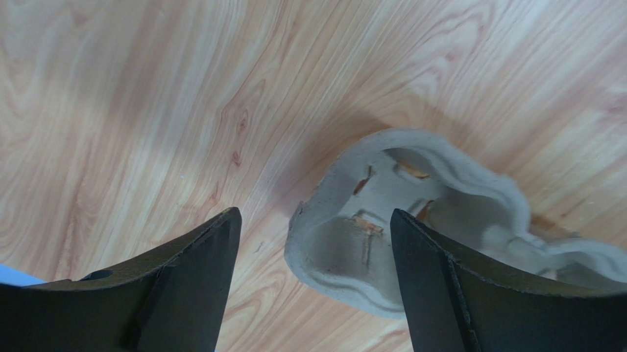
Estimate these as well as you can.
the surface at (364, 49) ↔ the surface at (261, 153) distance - 79 millimetres
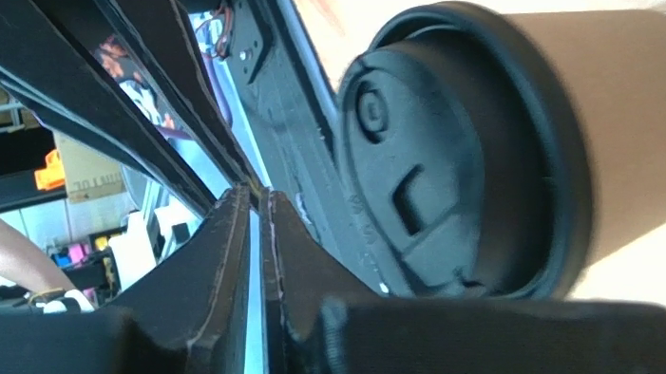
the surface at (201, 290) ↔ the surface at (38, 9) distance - 80 millimetres
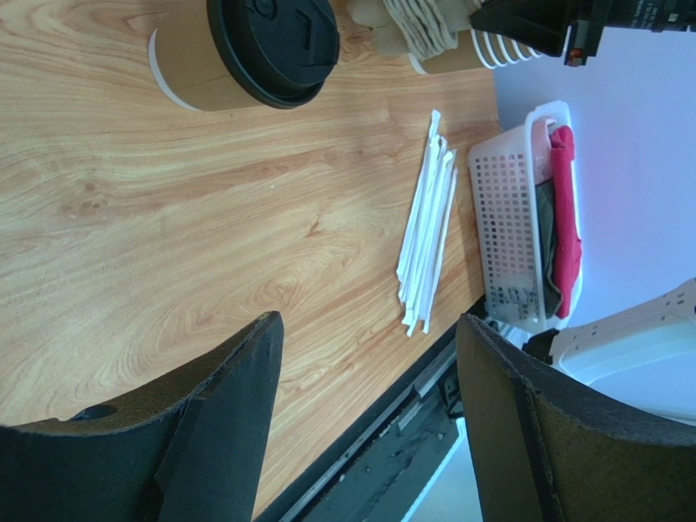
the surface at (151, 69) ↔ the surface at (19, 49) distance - 75 millimetres
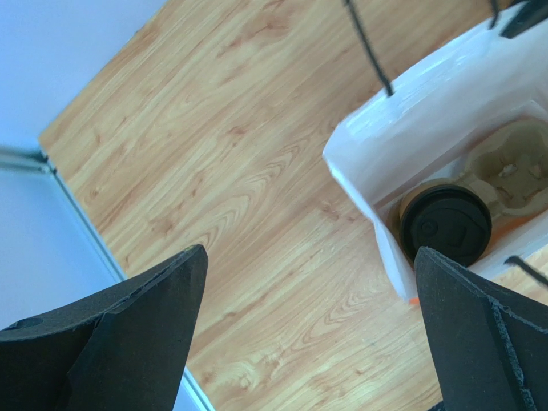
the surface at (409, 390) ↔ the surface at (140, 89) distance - 597 millimetres
